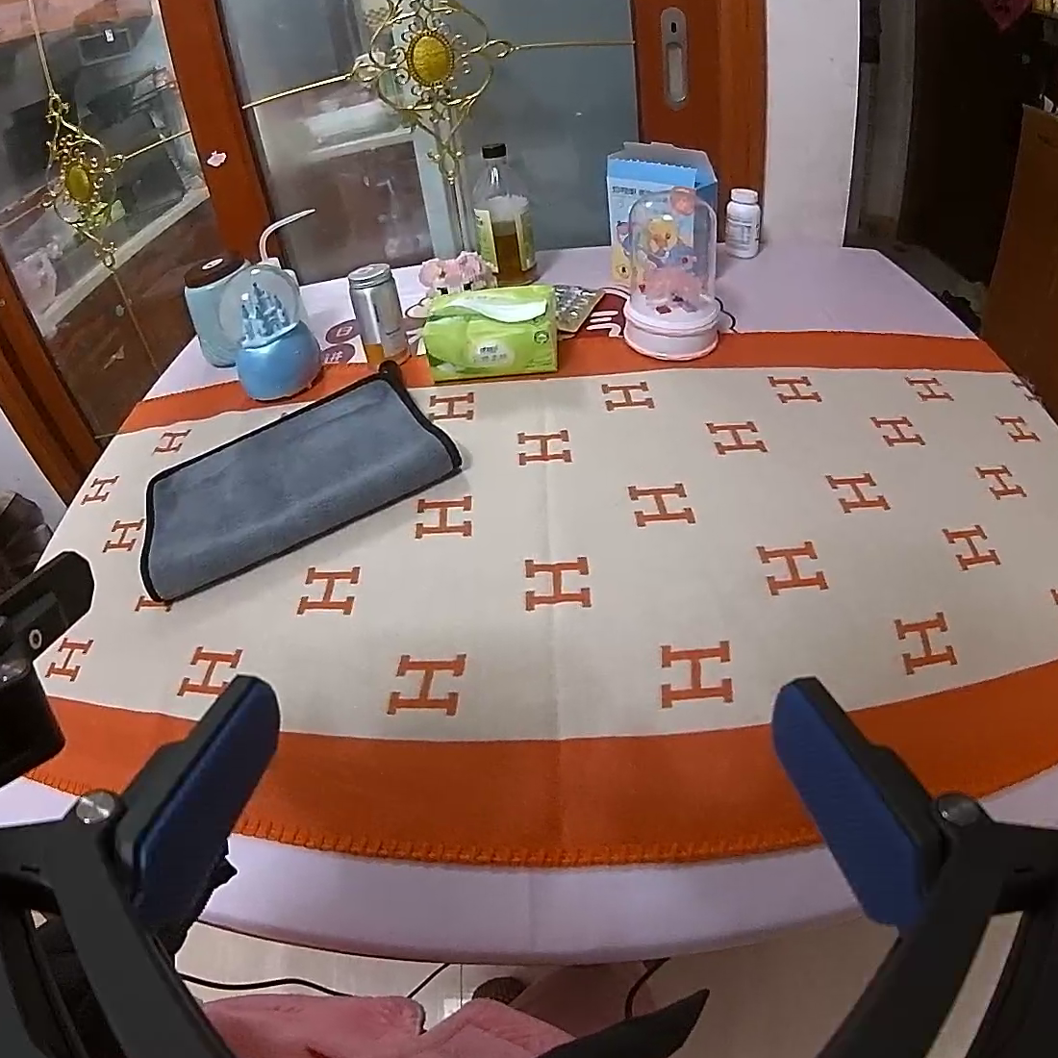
Which vertical edge of the frame is not the closest one to the grey towel at (232, 509), left or right? right
With pixel x growing to the right, is the x of the green tissue pack minus the x of the snow globe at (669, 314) negative or positive? negative
Which way does the green tissue pack slide in the picture if it's pulled away from the snow globe, right or left? left
